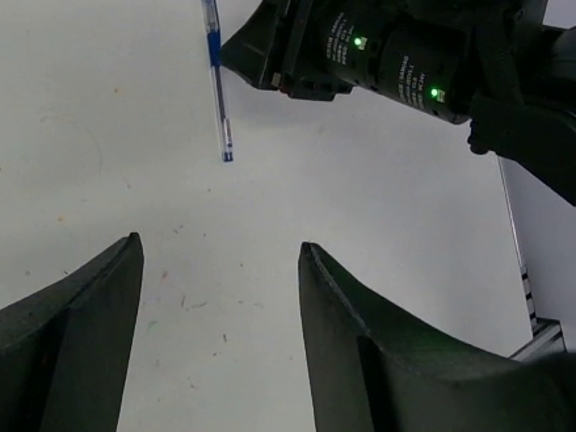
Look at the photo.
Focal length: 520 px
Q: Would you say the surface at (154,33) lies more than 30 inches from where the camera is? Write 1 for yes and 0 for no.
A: 0
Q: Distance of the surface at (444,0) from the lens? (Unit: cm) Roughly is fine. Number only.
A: 26
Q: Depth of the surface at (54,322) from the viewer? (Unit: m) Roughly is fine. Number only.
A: 0.08
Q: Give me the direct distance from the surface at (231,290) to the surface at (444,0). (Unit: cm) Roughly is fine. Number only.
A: 29
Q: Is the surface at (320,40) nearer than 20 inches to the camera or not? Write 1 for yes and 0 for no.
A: 1
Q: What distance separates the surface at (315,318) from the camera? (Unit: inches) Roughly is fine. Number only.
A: 5
